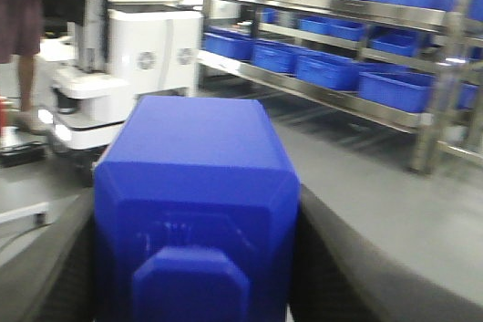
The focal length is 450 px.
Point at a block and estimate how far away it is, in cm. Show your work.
Pixel: (196, 177)
Edges: (95, 218), (296, 218)
Size in pixels = 296 − 95 = 201 px
Physical size ≈ 4.3 cm
Depth = focal length × physical size / size in pixels = 450 × 4.3 / 201 = 9.6 cm
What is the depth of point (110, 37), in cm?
209.5
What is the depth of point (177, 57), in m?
2.23
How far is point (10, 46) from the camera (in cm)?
239.9
